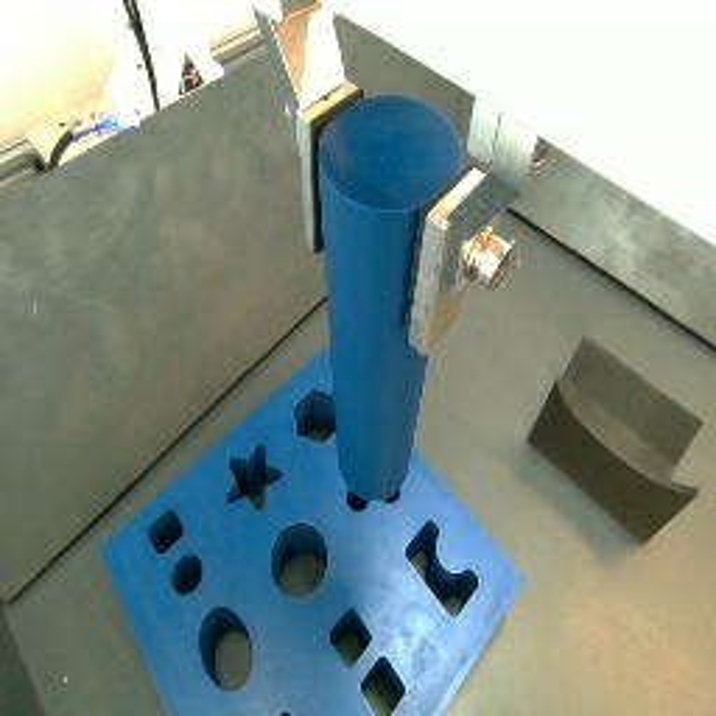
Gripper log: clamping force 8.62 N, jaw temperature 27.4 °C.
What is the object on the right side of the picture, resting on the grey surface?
It is a dark grey-brown block with a curved, scooped-out side.
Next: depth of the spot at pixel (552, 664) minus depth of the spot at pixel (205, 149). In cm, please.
-10.1 centimeters
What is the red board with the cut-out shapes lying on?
The board is blue; it's on a grey surface.
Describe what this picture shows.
A metal gripper holds a blue cylinder above a blue board with variously shaped holes, with a dark curved block nearby on a grey surface.
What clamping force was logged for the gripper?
8.62 N
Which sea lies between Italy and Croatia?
The Adriatic Sea
